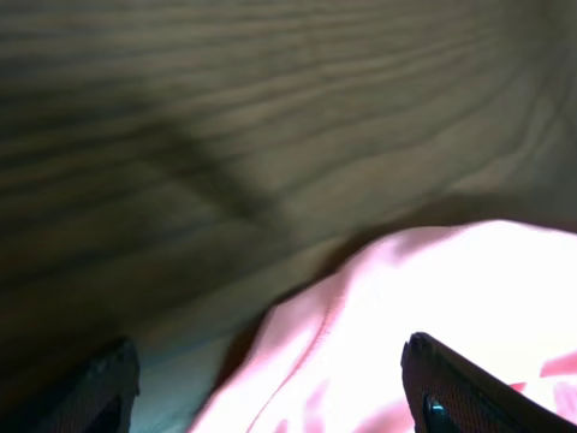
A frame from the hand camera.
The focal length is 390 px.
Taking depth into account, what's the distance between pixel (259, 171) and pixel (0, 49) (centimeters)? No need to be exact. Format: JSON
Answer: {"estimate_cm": 7}
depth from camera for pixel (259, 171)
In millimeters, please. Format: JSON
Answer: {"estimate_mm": 126}
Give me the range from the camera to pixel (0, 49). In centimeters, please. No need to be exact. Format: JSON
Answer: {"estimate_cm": 8}
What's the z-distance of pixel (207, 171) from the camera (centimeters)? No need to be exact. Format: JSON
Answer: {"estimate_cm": 11}
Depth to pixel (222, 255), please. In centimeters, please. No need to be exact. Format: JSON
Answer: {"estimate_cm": 12}
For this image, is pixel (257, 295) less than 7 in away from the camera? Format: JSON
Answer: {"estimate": true}
